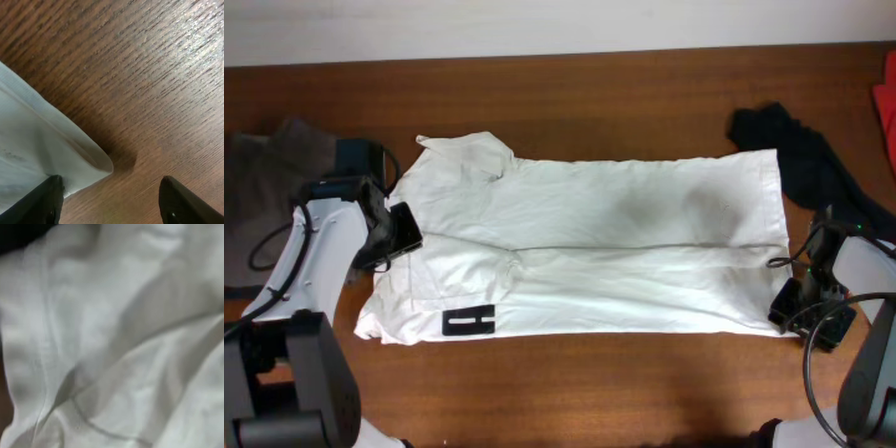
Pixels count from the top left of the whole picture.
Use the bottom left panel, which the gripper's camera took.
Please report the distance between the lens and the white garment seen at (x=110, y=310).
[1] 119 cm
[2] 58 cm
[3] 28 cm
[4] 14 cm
[4]
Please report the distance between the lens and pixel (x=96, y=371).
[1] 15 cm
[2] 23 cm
[1]
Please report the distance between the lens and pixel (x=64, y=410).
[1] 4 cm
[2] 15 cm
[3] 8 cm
[2]
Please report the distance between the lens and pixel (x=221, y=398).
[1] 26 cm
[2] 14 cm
[2]
